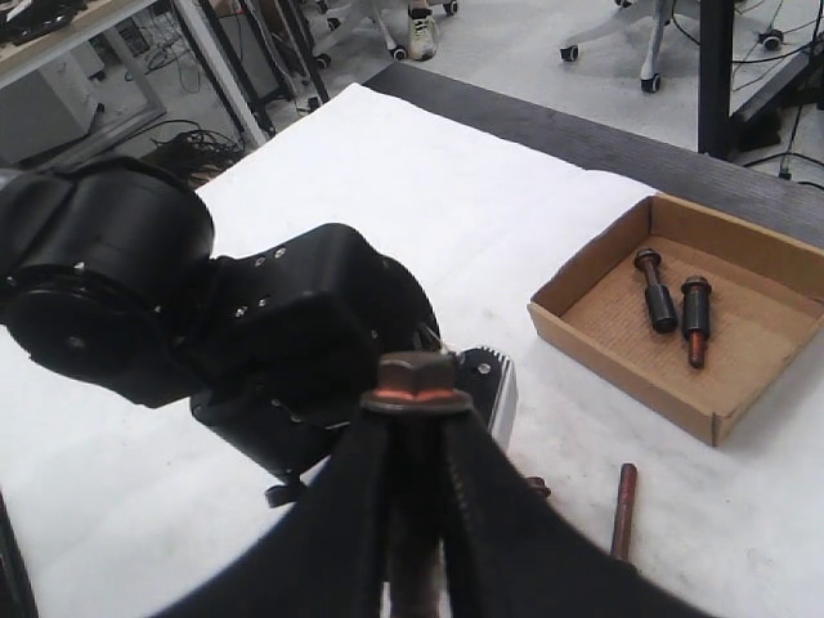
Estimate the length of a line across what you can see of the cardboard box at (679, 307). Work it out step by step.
Actual size ≈ 15.8 cm
Edge pixels: (625, 393), (738, 218)
Apparent size = √((738 - 625)² + (393 - 218)²) = 208 px
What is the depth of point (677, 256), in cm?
51.5
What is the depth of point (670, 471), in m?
0.402
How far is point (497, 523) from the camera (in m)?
0.078
